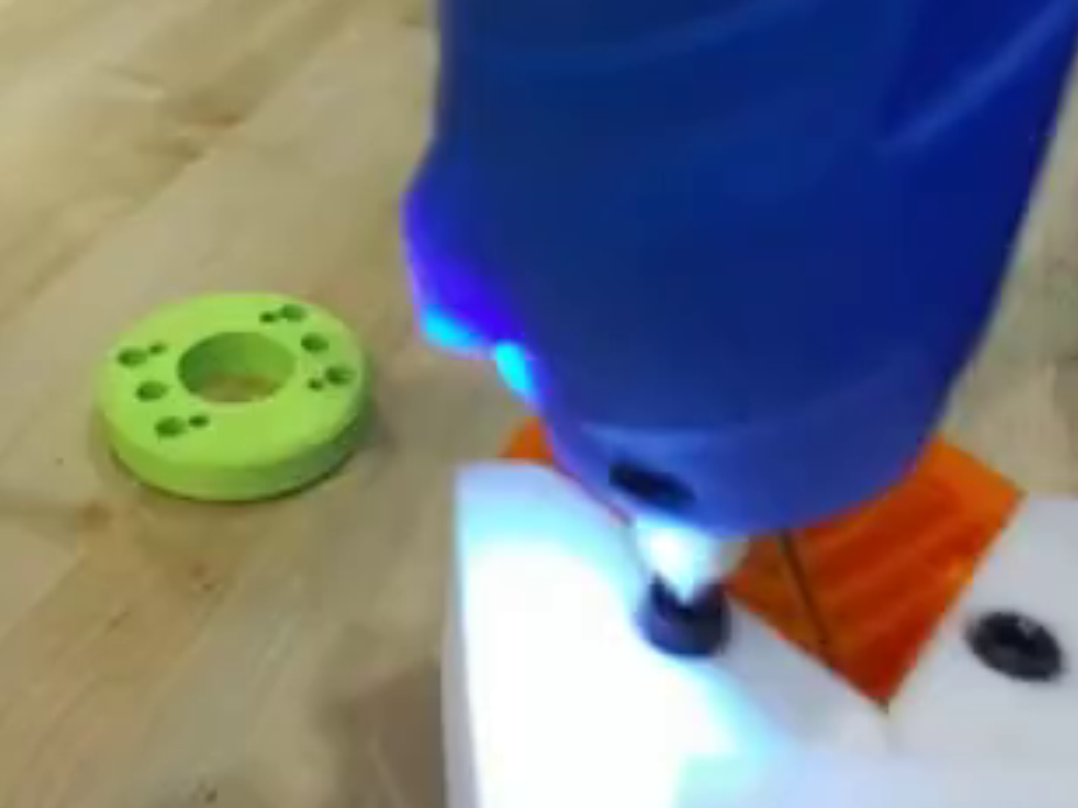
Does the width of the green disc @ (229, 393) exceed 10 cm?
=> no
